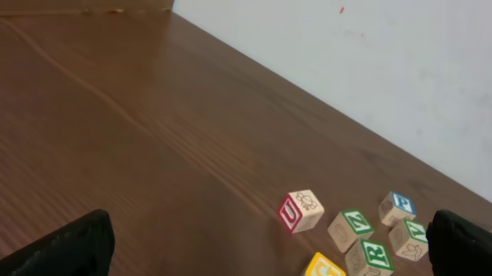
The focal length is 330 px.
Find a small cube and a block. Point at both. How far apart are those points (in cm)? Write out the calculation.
Small cube: pixel (349, 229), depth ≈ 32.7 cm
Block: pixel (300, 210), depth ≈ 31.7 cm
Offset across the image ≈ 5.5 cm
Depth offset = 32.7 - 31.7 = 1.0 cm
Straight-line distance = √(offset across the image² + depth offset²) = √(5.5² + 1.0²) = 5.6 cm
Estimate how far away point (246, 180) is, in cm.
36.9
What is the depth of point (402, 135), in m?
0.599
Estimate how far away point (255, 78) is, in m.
0.604
